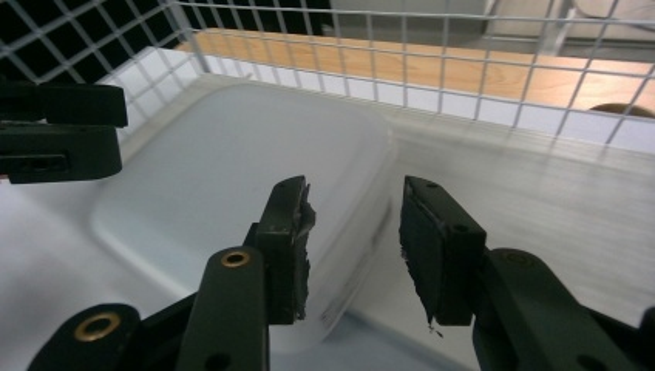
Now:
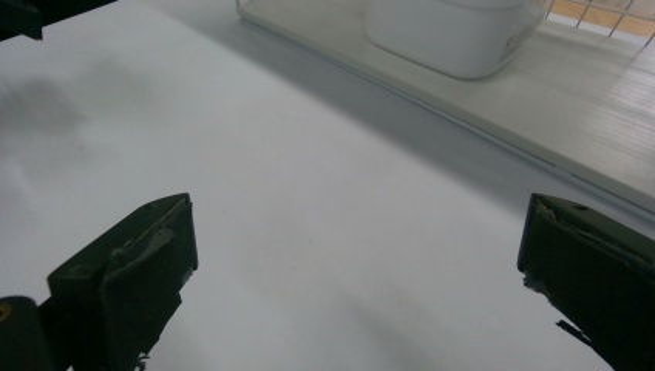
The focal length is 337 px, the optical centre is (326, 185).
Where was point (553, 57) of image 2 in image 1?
[456, 176]
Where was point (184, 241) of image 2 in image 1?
on the gripper
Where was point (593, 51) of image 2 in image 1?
[501, 154]
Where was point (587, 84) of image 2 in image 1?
[502, 216]
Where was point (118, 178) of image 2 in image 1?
out of view
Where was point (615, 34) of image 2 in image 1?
[521, 116]
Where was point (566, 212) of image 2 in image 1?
on the gripper
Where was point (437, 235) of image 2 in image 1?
out of view
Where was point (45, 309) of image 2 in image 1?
on the gripper
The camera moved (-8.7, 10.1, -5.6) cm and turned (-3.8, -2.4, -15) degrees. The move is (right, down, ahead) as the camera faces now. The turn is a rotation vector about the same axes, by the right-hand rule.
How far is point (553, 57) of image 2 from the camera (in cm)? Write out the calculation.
Same point in image 1: (456, 176)
Lens distortion: small
With the camera's turn undone = (456, 176) rotated by (3.8, 2.4, 15) degrees = (473, 190)
Disparity in y = 190 - 57 = 133 px
Pixels from centre = 190 - 185 = 5 px
Depth = (focal length * move down - pixels from centre * move ahead) / disparity = (337 * 10.1 - 5 * (-5.6)) / 133 = (3403.7 - (-28)) / 133 = 3431.7 / 133 = 25.8 cm
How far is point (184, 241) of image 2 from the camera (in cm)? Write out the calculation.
Same point in image 1: it moves with the camera, so can't triangulate
Depth ~ 8.2 cm
